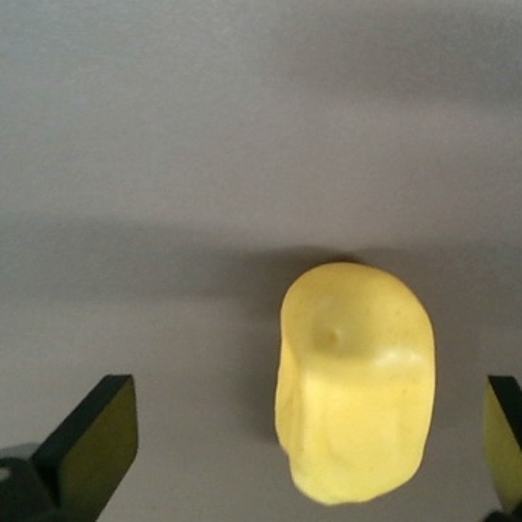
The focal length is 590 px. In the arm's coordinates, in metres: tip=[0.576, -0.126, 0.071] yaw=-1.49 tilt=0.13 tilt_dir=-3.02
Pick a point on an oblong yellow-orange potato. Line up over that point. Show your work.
Oblong yellow-orange potato: at (354, 391)
Going straight down, the gripper lands at: (315, 361)
Gap right in the picture ≈ 0.012 m
Gap up in the picture ≈ -0.009 m
Picture right, in the arm's axes = (cos(yaw), sin(yaw)) = (cos(-1.49), sin(-1.49)) = (0.081, -0.997)
Picture up, in the arm's axes = (-sin(yaw), cos(yaw)) = (0.997, 0.081)
Move = gap right * picture right + gap up * picture up = 0.012 * (0.081, -0.997) + (-0.009) * (0.997, 0.081) = (-0.008, -0.013) m
Goal = tip + move = (0.576, -0.126) + (-0.008, -0.013) = (0.568, -0.139) m
Distance to move = sqrt((-0.008)^2 + (-0.013)^2) = 0.015 m
Lined up to begin with (within 0.02 m)? 0.015 < 0.02, so yes
